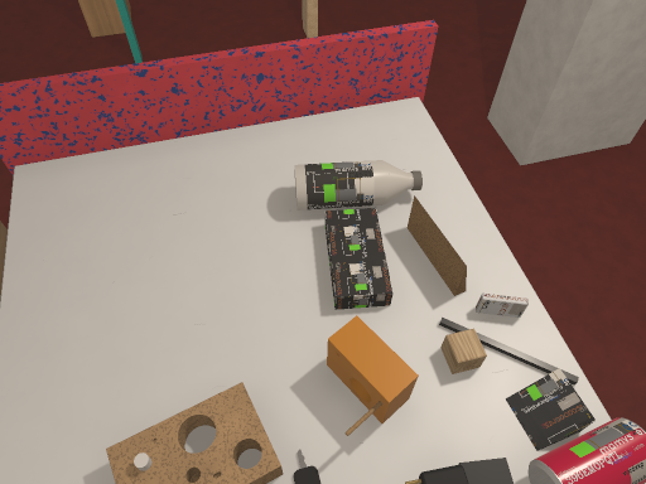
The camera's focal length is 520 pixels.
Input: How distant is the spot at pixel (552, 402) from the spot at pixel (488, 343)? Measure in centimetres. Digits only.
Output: 10.0
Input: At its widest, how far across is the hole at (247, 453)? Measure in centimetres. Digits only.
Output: 3.1
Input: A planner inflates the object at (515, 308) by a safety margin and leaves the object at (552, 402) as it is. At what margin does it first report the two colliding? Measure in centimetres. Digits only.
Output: 9.0
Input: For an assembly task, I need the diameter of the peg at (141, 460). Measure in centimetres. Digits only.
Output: 1.5
